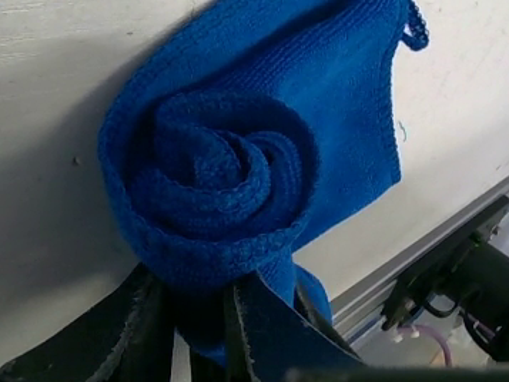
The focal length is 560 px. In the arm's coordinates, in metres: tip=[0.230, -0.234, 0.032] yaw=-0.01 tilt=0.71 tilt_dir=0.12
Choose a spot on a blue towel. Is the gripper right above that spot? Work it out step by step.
Blue towel: pixel (245, 140)
Spot straight below the gripper: (148, 193)
Offset right in the picture ≈ 0.015 m
Offset up in the picture ≈ 0.029 m
Picture right, in the arm's axes = (cos(yaw), sin(yaw)) = (cos(-0.01), sin(-0.01)) = (1.000, -0.010)
Picture up, in the arm's axes = (-sin(yaw), cos(yaw)) = (0.010, 1.000)
Move = offset right * picture right + offset up * picture up = 0.015 * (1.000, -0.010) + 0.029 * (0.010, 1.000) = (0.015, 0.029) m
New position = tip + move = (0.230, -0.234) + (0.015, 0.029) = (0.245, -0.205) m
Distance to move = sqrt(0.015^2 + 0.029^2) = 0.033 m
Lined up (within 0.02 m)? 0.033 >= 0.02, so no
